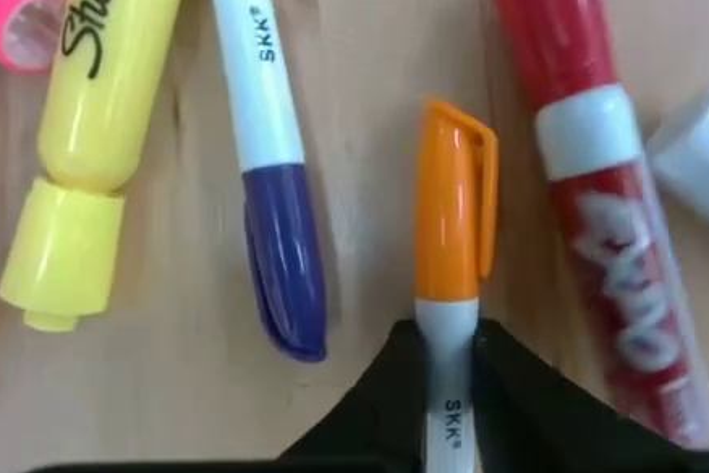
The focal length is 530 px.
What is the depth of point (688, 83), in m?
0.097
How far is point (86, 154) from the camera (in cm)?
9.0
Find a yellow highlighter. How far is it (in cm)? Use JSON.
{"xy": [123, 5], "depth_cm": 8.6}
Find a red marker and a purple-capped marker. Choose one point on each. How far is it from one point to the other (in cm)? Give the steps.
Red marker: at (547, 2), depth ≈ 8.5 cm
Purple-capped marker: at (271, 151), depth ≈ 9.0 cm
Offset across the image ≈ 5.2 cm
Depth offset = 9.0 - 8.5 = 0.5 cm
Straight-line distance = √(offset across the image² + depth offset²) = √(5.2² + 0.5²) = 5.2 cm
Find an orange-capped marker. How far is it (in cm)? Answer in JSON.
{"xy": [458, 177], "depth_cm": 8.9}
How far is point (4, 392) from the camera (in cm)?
11.1
